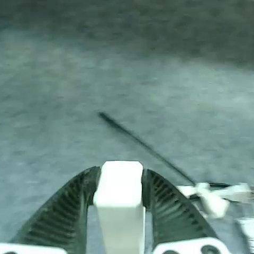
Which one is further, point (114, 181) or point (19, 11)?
point (19, 11)

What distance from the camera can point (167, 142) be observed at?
0.903 ft

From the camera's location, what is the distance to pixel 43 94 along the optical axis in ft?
0.852

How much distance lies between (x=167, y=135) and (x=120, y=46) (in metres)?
0.117

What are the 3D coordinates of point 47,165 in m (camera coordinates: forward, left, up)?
(0.253, 0.084, -0.041)

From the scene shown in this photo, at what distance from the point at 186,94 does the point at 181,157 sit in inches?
3.00

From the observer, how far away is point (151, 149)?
27.2 cm

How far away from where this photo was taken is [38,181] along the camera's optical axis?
251mm

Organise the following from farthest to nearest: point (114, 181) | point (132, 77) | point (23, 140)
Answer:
point (132, 77)
point (23, 140)
point (114, 181)

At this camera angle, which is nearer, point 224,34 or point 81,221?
point 81,221

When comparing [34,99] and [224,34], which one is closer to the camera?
[34,99]

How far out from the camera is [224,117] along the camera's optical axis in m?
0.289

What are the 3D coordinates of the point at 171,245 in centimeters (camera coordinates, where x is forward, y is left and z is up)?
(7.6, -1.4, -3.8)

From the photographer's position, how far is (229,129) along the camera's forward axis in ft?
0.946

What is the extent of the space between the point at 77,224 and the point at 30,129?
0.618 ft

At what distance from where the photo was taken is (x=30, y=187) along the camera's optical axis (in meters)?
0.249

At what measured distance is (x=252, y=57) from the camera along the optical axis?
30.4 cm

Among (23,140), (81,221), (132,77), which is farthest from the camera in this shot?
(132,77)

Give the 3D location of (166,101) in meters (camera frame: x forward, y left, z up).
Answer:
(0.280, -0.046, 0.030)

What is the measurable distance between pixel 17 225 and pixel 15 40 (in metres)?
0.195

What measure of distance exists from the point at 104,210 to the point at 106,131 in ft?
0.513

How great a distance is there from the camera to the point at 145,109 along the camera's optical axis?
0.903ft

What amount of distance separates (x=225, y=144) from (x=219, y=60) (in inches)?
4.08
